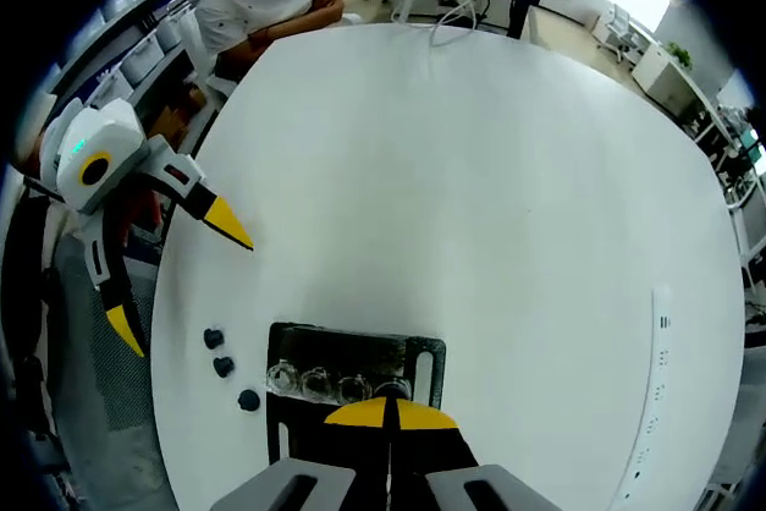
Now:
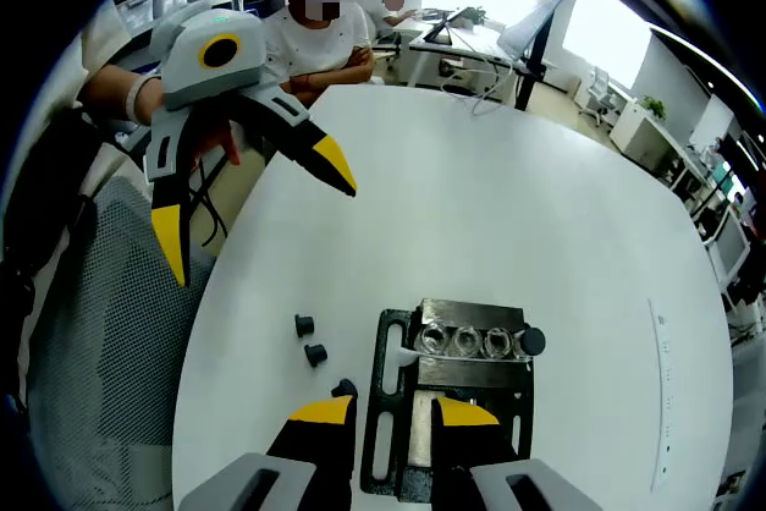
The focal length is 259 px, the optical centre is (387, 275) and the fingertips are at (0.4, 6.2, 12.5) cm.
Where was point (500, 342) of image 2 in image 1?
[357, 392]
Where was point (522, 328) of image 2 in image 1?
[392, 379]
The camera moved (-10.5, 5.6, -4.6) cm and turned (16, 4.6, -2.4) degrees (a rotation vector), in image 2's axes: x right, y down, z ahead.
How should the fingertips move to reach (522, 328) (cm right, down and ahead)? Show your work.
Same point in image 1: (392, 379)
Lens distortion: too large to triangulate
Depth by eye: about 16.4 cm
Right of the camera: about 9.5 cm
Down from the camera: about 3.7 cm
Offset = (right, down, depth) - fingertips = (9.5, 3.7, 16.4) - (0.4, 6.2, 12.5) = (9.1, -2.5, 3.9) cm
Is that point where the fingertips would close? no
